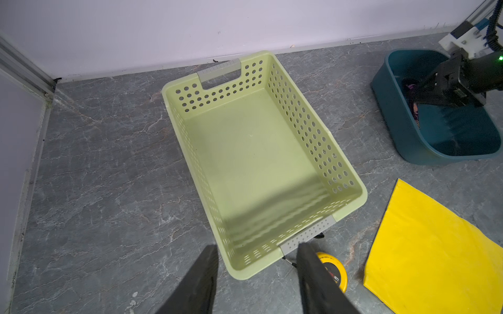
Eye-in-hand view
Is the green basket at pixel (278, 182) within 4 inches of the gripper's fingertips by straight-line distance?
Nope

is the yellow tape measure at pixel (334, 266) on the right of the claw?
Yep

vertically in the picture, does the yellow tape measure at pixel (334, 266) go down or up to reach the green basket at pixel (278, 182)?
Up

